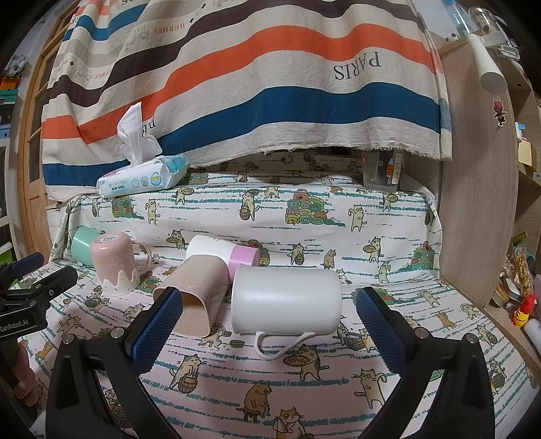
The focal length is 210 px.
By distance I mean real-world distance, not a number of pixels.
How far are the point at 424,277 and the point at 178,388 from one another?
0.464m

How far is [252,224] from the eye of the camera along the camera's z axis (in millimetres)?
367

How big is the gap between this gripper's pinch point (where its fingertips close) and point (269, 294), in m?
0.074

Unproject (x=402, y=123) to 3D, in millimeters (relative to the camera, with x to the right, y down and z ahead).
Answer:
(217, -172, 260)

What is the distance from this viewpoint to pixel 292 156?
1.635 ft

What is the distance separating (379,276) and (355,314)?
16.4cm

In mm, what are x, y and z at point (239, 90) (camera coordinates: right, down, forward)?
(-61, -270, 339)

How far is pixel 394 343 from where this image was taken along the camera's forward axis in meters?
0.063

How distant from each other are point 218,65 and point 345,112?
0.895 feet

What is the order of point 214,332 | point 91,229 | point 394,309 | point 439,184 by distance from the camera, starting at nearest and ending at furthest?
point 214,332
point 394,309
point 439,184
point 91,229

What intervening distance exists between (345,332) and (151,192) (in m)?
0.424

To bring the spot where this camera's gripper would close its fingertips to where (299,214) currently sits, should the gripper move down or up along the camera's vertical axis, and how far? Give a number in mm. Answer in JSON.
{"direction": "up", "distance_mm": 60}

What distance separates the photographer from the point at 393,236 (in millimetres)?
372

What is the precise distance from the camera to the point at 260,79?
294mm

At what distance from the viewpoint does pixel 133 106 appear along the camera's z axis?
31.2 centimetres

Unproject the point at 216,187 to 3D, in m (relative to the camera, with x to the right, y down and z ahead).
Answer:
(-0.100, -0.076, 0.374)

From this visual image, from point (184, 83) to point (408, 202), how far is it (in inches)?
21.20

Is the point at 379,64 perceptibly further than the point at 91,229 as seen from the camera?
No

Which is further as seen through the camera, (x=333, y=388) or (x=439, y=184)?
(x=439, y=184)

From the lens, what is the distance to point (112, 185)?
0.350 m

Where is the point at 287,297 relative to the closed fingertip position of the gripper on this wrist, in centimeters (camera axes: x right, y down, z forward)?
(1.6, 3.1, 6.7)

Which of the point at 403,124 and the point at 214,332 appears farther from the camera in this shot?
the point at 403,124

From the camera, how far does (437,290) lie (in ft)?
0.905

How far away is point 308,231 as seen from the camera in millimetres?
373

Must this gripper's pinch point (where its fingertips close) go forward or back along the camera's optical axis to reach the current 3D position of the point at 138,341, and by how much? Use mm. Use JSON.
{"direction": "back", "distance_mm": 69}

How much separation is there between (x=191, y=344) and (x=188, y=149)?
1.298 ft

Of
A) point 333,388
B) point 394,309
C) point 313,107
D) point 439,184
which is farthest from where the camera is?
point 439,184
